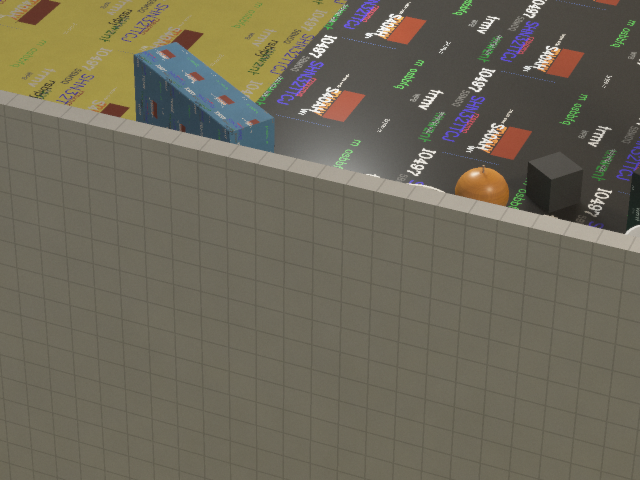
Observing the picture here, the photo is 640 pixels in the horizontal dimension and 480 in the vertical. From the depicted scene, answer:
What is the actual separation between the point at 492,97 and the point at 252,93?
191.8 centimetres

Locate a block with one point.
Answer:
(554, 182)

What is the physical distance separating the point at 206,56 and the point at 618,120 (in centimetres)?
217.4

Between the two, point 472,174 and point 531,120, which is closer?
point 472,174

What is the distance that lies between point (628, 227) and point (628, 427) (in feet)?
2.910

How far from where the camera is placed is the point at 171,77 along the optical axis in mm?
2279

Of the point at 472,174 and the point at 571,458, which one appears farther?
the point at 472,174

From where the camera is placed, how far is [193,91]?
2.254 metres

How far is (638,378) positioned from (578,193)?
3.218 feet

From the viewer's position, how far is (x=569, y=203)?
257.5 cm

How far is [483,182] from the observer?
2.512 meters

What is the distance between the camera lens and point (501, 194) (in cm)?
251.7

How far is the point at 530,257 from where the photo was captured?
159.2cm

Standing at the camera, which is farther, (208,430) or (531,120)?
(531,120)

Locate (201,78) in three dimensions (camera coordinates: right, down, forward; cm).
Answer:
(-12.7, -17.3, 227.8)

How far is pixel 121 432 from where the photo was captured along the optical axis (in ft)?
6.108

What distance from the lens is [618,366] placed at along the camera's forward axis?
1612 mm

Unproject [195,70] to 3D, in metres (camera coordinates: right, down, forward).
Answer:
(-0.135, -0.183, 2.292)
